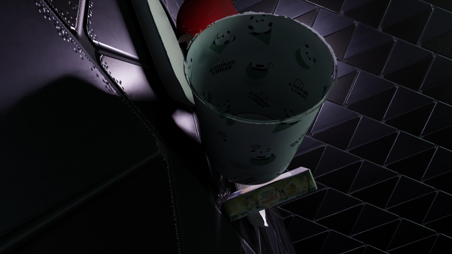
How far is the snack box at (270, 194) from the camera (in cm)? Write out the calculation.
Edge pixels: (226, 209), (313, 177)
Physical size ~ 20.1 cm
Size in the image = sqrt((313 - 226)**2 + (209 - 177)**2) = 93 px
Focal length ~ 320 px
Distance from the camera = focal length * physical size / size in the image = 320 * 20.1 / 93 = 69.2 cm
